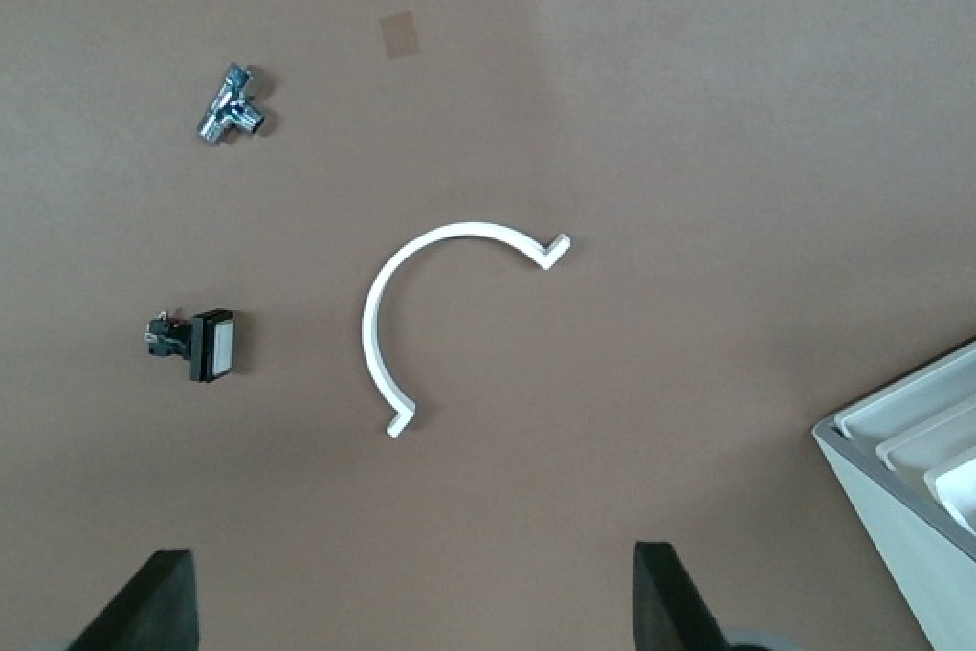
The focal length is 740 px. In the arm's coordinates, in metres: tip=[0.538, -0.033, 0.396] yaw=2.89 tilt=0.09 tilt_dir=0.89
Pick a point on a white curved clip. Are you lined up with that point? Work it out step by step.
White curved clip: pixel (473, 228)
Where the gripper would land: (470, 274)
Gap right in the picture: about 0.003 m
Gap up in the picture: about 0.035 m
Picture right, in the arm's axes = (cos(yaw), sin(yaw)) = (cos(2.89), sin(2.89)) = (-0.969, 0.249)
Picture up, in the arm's axes = (-sin(yaw), cos(yaw)) = (-0.249, -0.969)
Move = gap right * picture right + gap up * picture up = 0.003 * (-0.969, 0.249) + 0.035 * (-0.249, -0.969) = (-0.012, -0.033) m
Target = tip + move = (0.538, -0.033) + (-0.012, -0.033) = (0.526, -0.066) m
Distance to move = sqrt((-0.012)^2 + (-0.033)^2) = 0.035 m
Lined up (within 0.02 m)? 0.035 >= 0.02, so no
